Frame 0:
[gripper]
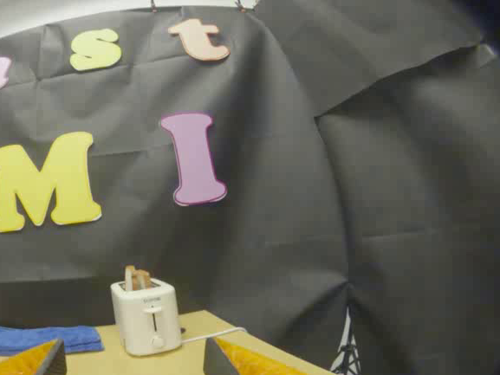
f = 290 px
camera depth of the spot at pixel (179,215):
76.6 cm.
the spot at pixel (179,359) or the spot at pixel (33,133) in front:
The spot at pixel (179,359).
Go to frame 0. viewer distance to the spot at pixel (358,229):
69.4 cm.
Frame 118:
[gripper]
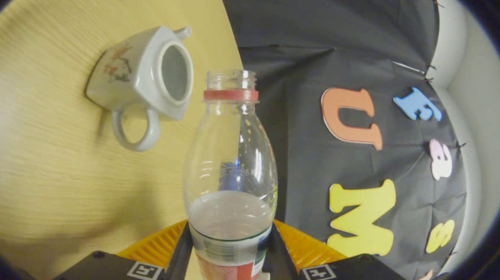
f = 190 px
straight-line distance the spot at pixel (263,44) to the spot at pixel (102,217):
113.7 cm.
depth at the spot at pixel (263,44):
97.3 cm.
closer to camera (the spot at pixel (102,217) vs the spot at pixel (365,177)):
The spot at pixel (102,217).
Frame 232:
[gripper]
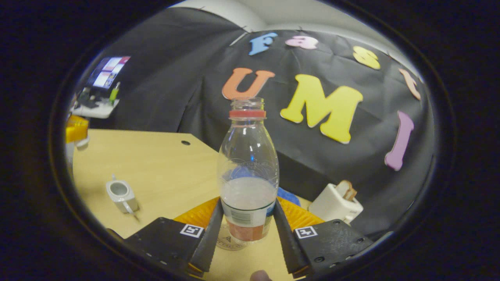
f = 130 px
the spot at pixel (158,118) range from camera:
78.7 cm.
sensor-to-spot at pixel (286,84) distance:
62.5 cm.
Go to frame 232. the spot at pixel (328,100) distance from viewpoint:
50.3 cm.
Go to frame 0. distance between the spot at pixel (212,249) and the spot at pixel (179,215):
14.5 cm.
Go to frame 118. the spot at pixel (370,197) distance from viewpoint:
61.2 cm.
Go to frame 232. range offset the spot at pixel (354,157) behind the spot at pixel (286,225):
33.7 cm.
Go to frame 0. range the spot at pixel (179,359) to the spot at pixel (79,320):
38.7 cm.
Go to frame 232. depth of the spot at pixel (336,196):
30.9 cm.
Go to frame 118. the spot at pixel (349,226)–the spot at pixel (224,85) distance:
72.5 cm.
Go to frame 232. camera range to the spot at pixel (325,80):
51.4 cm.
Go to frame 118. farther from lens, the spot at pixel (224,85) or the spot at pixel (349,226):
The spot at pixel (349,226).
